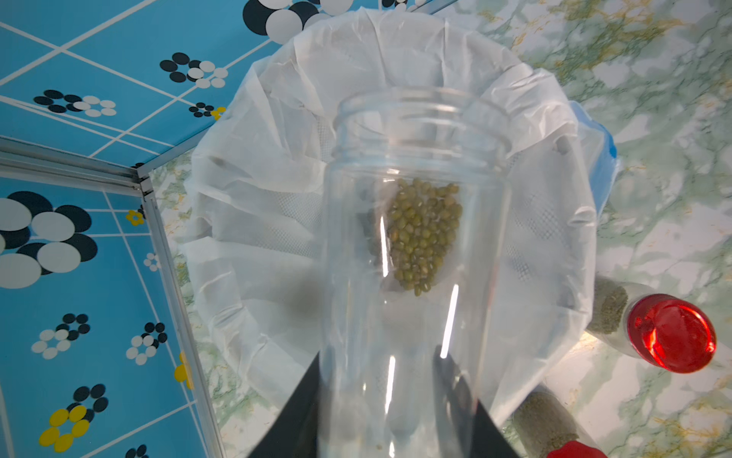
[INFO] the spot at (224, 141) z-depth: 176mm
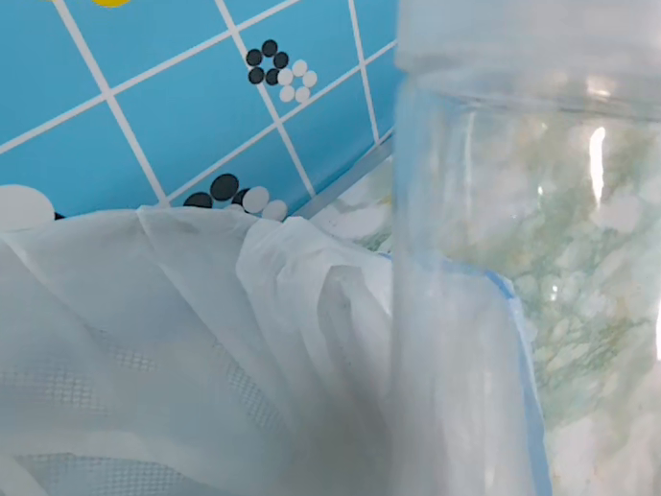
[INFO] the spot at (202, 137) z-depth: 590mm
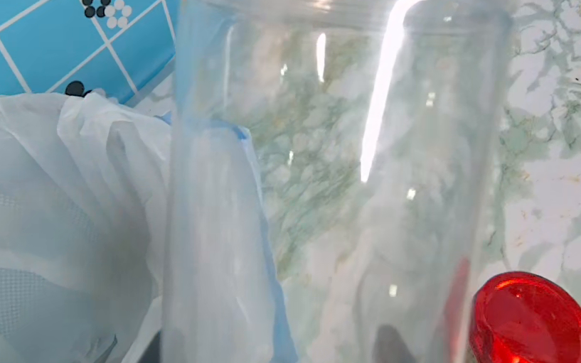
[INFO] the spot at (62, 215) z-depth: 330mm
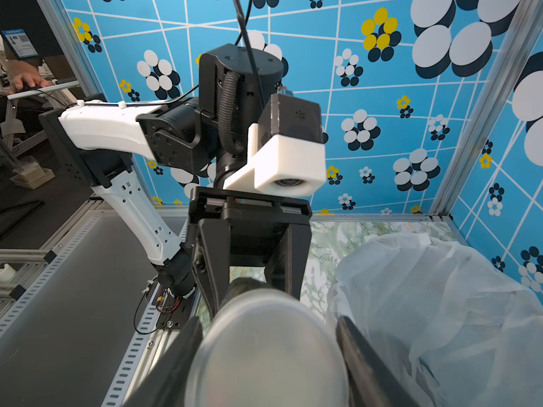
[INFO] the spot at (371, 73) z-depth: 559mm
